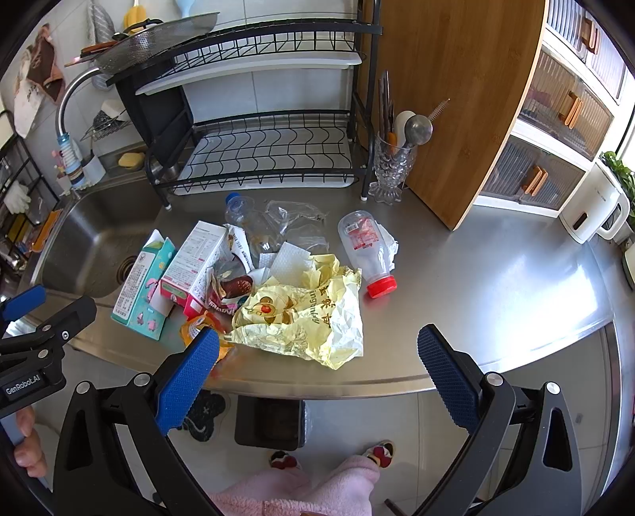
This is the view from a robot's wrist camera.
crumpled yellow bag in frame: yes
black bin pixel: <270, 423>
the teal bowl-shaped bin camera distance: not found
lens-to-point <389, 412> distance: 90.3 cm
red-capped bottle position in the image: <367, 248>
